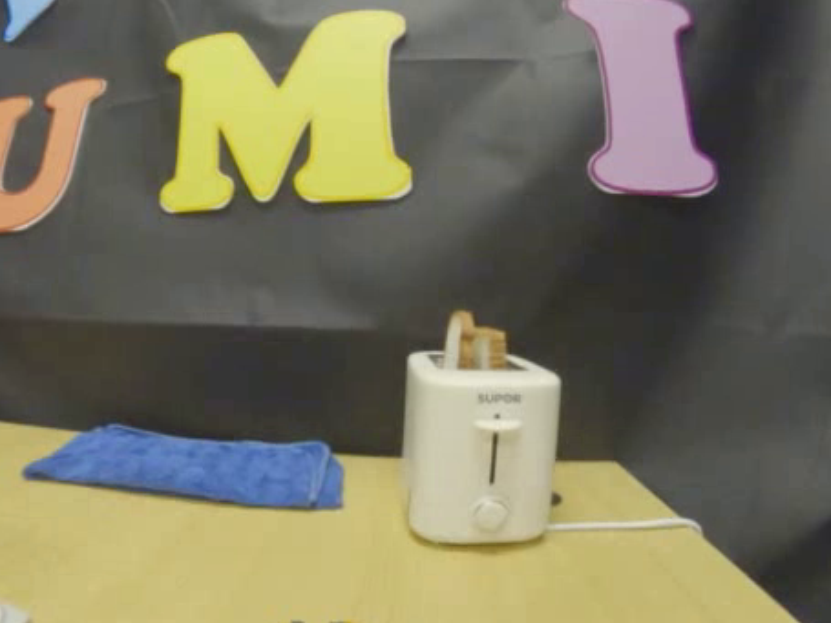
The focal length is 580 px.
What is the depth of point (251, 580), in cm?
41.6
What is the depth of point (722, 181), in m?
0.509
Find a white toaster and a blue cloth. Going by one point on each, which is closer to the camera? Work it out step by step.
White toaster: at (479, 413), depth ~ 45.1 cm
Blue cloth: at (130, 459), depth ~ 63.4 cm
Compare the depths: 45.1 < 63.4
Closer: white toaster
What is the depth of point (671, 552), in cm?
41.9
